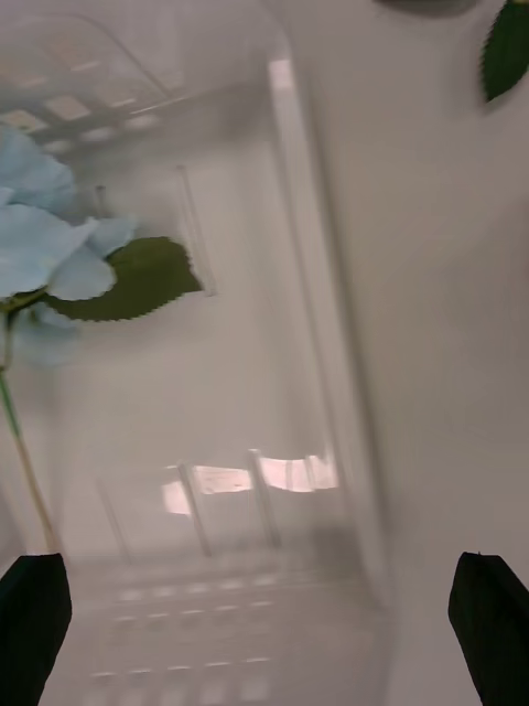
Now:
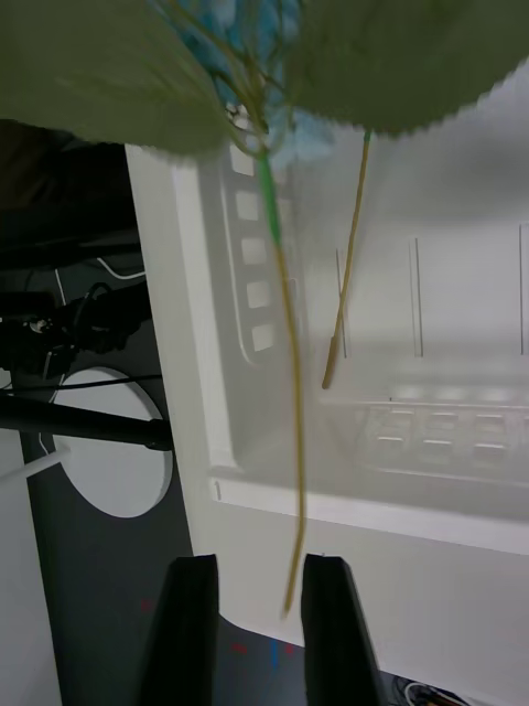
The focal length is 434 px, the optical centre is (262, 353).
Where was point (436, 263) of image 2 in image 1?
[124, 493]
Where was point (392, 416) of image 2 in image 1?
[115, 629]
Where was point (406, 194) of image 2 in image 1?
[83, 440]
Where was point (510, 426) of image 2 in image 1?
[203, 627]
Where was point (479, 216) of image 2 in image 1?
[148, 456]
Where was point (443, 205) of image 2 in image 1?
[116, 448]
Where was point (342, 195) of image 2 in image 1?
[26, 441]
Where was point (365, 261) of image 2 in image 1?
[63, 495]
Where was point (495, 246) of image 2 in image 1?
[165, 478]
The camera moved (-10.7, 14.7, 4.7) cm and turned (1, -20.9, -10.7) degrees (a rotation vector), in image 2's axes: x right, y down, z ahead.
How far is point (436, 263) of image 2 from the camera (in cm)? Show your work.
In image 1: (124, 493)
Lens distortion: small
Corrected for the turn = (124, 493) rotated by (-1, 20.9, 10.7) degrees = (263, 481)
Parallax in y = 481 - 263 = 218 px
Pixels from centre = 481 - 353 = 128 px
Depth = (focal length * move down - pixels from centre * move ahead) / parallax = (434 * 14.7 - 128 * 4.7) / 218 = (6379.8 - 601.6) / 218 = 5778.2 / 218 = 26.5 cm
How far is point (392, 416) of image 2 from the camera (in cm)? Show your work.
In image 1: (115, 629)
Lens distortion: small
Corrected for the turn = (115, 629) rotated by (-1, 20.9, 10.7) degrees = (231, 604)
Parallax in y = 604 - 416 = 188 px
Pixels from centre = 604 - 353 = 251 px
Depth = (focal length * move down - pixels from centre * move ahead) / parallax = (434 * 14.7 - 251 * 4.7) / 188 = (6379.8 - 1179.7) / 188 = 5200.1 / 188 = 27.7 cm
